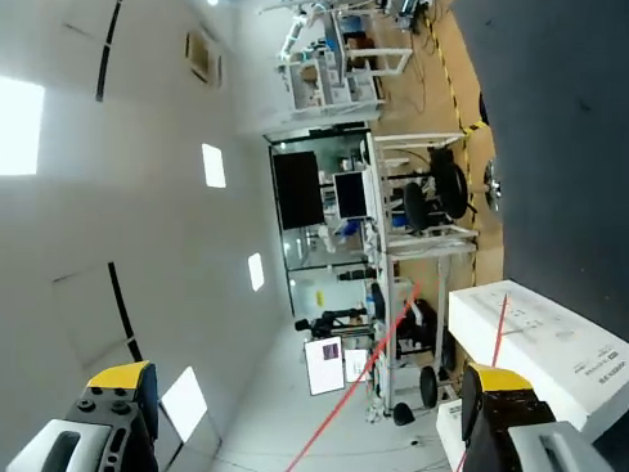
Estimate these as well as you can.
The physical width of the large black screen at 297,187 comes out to 356 millimeters.
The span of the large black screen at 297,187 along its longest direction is 601 millimeters.
